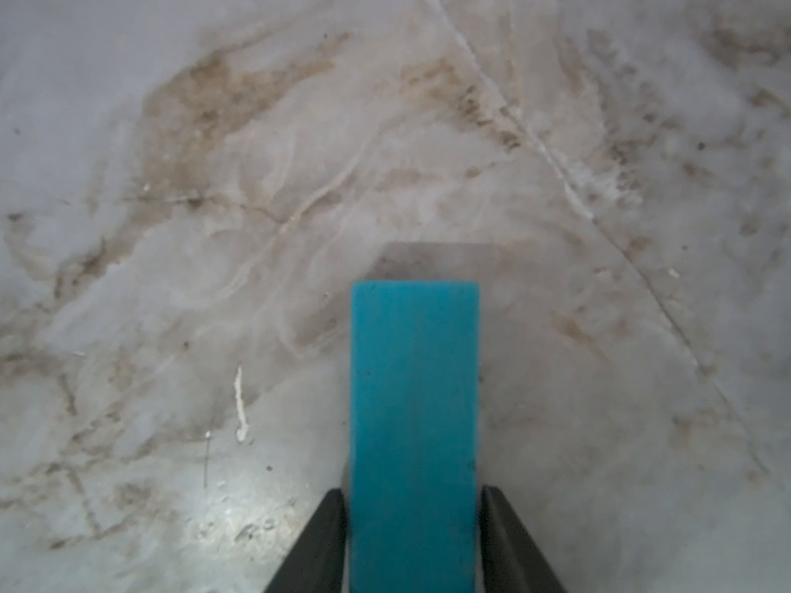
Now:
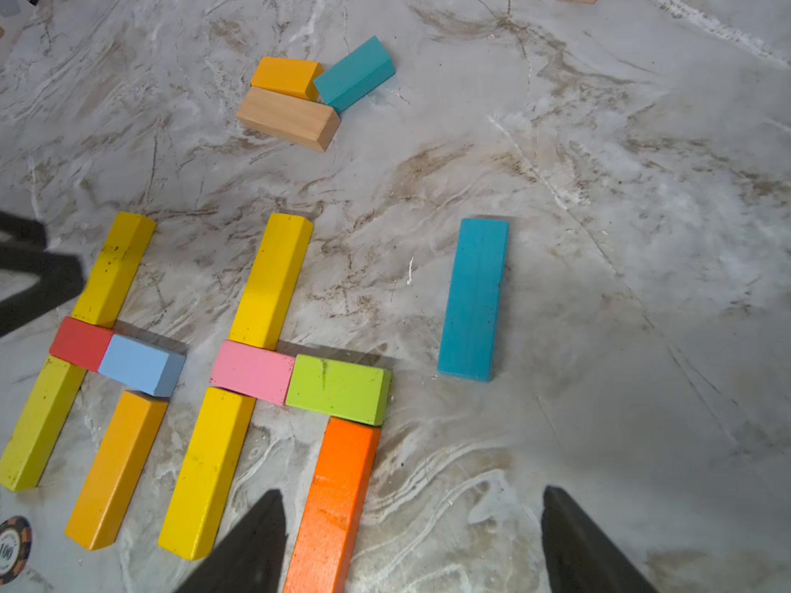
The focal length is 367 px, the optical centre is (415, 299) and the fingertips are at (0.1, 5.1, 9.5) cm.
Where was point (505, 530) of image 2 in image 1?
out of view
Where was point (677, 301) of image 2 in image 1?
out of view
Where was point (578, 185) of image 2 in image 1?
[614, 154]
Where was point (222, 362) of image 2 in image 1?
out of view
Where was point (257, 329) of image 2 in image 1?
out of view
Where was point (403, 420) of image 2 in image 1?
out of view
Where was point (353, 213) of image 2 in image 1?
[44, 254]
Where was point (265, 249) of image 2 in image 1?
out of view
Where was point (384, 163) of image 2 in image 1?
[101, 92]
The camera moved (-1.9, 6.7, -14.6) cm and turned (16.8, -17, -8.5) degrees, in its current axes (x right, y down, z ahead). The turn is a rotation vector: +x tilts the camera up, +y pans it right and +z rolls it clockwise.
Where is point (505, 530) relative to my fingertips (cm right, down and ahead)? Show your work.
Same point in image 1: out of view, so can't triangulate
Estimated depth: about 18.8 cm
Right of the camera: about 4.7 cm
Down from the camera: about 11.1 cm
Offset = (right, down, depth) - fingertips = (4.7, 11.1, 18.8) - (0.1, 5.1, 9.5) = (4.6, 6.0, 9.3) cm
Between the fingers? no
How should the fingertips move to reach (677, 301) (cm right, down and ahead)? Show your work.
Same point in image 1: out of view, so can't triangulate
Estimated depth: about 19.5 cm
Right of the camera = (x - centre x) * depth / focal length = (677 - 415) * 19.5 / 367 = 13.9 cm
Down from the camera = (y - centre y) * depth / focal length = (301 - 299) * 19.5 / 367 = 0.1 cm
Offset = (right, down, depth) - fingertips = (13.9, 0.1, 19.5) - (0.1, 5.1, 9.5) = (13.8, -5.0, 10.0) cm
Between the fingers? no
